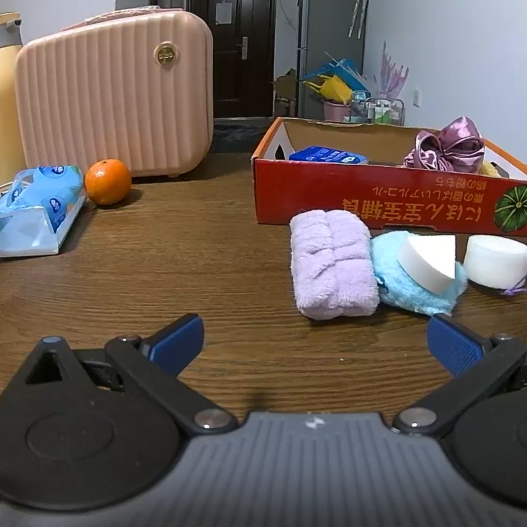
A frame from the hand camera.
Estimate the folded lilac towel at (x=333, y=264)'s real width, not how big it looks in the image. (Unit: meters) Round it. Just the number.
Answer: 0.05
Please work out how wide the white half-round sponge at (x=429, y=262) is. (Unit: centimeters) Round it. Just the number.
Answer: 4
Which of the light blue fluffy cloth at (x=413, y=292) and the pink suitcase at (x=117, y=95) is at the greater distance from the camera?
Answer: pink suitcase
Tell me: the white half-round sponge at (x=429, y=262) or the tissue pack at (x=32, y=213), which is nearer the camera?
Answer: white half-round sponge
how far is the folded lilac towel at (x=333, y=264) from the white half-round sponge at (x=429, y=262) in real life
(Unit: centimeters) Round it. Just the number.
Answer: 6
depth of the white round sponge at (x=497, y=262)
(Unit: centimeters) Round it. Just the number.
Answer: 25
